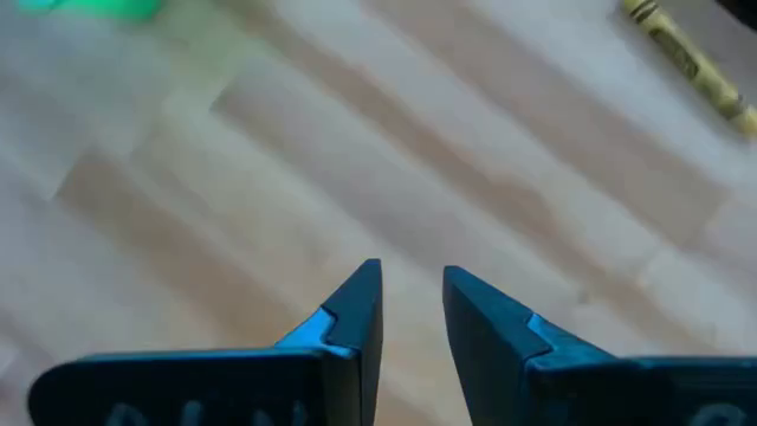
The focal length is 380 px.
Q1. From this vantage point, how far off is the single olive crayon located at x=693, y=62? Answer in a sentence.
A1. The depth is 17.7 cm.

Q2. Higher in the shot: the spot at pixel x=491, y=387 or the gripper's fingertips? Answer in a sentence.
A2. The gripper's fingertips are higher in the shot.

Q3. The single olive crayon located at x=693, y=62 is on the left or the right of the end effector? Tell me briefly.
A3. Right!

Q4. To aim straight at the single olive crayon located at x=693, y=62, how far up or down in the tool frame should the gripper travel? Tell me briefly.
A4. Target offset 6.0 cm up.

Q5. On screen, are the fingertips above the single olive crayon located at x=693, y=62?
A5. No.

